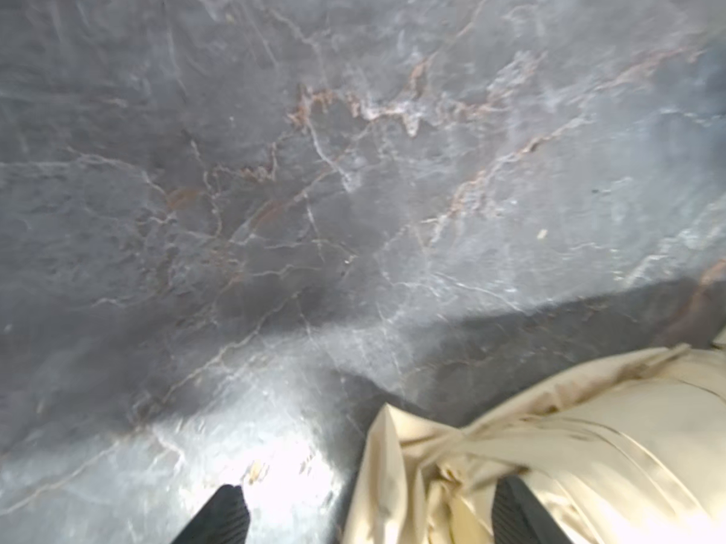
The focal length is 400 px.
How far does the smooth fabric at x=679, y=463 sit from the gripper fingertips? About 10.1cm.
